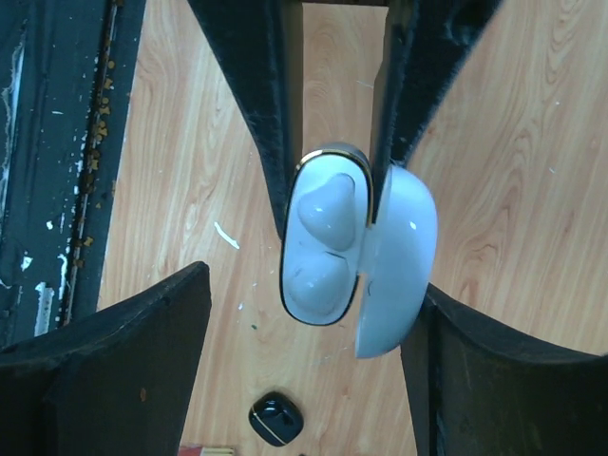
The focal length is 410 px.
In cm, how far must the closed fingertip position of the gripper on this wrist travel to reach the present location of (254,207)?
25.2

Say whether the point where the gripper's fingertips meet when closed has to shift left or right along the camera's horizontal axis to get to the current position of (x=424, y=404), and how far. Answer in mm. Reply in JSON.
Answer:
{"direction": "right", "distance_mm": 32}

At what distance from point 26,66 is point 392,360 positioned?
44.6 cm

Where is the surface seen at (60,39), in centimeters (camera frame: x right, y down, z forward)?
(-21.8, -16.9, 36.8)

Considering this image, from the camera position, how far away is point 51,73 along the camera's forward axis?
0.372 metres

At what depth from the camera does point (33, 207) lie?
39.0 centimetres

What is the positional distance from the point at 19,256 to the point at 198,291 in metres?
0.357

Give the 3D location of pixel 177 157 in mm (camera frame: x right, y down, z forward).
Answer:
(-119, -66, 386)

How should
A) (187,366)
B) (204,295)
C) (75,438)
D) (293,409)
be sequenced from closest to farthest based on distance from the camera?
(75,438) < (187,366) < (204,295) < (293,409)

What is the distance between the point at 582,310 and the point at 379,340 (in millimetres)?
419

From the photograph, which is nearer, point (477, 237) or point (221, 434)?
point (477, 237)

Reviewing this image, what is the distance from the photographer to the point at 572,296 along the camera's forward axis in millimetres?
412

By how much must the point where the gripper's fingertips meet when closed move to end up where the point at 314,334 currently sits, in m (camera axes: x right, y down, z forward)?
(0.013, 0.091, 0.265)

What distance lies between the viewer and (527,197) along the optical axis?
39.7 centimetres

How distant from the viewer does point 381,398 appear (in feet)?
1.397

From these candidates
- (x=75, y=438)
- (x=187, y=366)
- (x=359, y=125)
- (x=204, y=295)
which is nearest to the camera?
(x=75, y=438)

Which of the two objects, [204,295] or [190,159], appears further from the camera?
[190,159]

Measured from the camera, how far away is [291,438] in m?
0.408

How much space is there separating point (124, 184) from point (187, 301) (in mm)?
305

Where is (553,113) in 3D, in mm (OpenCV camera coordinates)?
(243, -111, 385)

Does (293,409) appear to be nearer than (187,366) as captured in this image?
No

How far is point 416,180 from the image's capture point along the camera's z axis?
0.096m

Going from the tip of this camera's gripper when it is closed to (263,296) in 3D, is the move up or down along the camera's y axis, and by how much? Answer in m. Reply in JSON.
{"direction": "down", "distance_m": 0.051}

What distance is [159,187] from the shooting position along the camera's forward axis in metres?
0.390

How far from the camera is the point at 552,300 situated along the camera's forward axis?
41.3 centimetres

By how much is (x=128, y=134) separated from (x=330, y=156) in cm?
33.2
